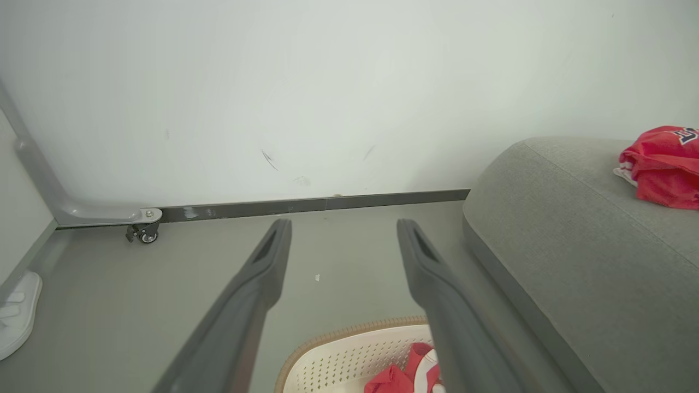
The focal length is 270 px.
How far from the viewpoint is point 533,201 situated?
0.48 metres

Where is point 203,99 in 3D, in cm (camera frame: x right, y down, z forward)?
(-28.6, -17.3, 51.5)

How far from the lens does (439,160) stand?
781mm

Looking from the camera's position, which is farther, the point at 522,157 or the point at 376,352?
the point at 522,157

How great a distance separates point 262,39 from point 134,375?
60.5cm

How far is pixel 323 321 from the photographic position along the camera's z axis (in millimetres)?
510

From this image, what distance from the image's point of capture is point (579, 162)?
17.71 inches

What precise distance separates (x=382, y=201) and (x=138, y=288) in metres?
0.63

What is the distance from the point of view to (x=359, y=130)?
64.7 cm

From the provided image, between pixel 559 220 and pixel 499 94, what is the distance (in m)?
0.39

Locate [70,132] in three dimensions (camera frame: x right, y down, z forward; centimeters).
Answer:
(-53.6, -10.5, 47.9)

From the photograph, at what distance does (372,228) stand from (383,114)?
0.31 meters

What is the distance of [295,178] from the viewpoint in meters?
0.69

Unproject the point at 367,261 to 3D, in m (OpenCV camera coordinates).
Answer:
(0.043, 0.179, 0.642)

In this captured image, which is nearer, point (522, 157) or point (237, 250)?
point (522, 157)

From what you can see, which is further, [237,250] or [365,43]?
[237,250]

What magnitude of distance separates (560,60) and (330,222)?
0.74m

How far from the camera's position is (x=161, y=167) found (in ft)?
1.87

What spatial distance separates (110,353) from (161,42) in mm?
532

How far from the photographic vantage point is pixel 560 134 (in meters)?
0.84

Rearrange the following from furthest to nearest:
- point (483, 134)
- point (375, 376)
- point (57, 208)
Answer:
point (483, 134), point (57, 208), point (375, 376)

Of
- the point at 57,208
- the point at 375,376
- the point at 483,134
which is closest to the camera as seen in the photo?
the point at 375,376

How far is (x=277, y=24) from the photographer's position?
471 mm
